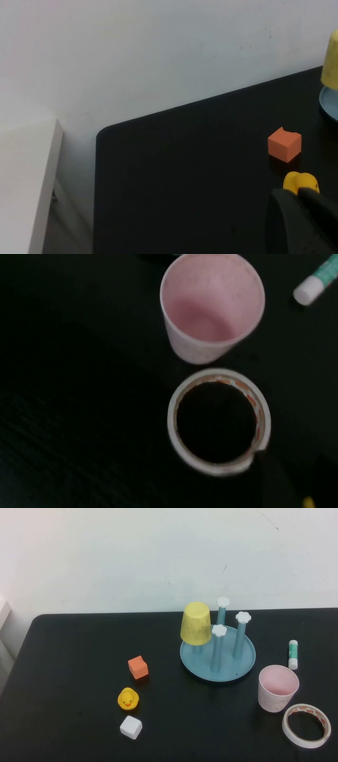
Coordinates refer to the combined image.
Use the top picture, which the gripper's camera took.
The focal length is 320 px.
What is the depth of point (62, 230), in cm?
86.3
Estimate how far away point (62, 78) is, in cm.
67.0
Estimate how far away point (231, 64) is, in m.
0.71
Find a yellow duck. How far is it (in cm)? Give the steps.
Location: (300, 182)
Opposite edges: (283, 183), (317, 183)
Size in pixels = 317 - 283 = 34 px
True size: about 4.8 cm
Depth = focal length * true size / size in pixels = 320 * 4.8 / 34 = 45.2 cm
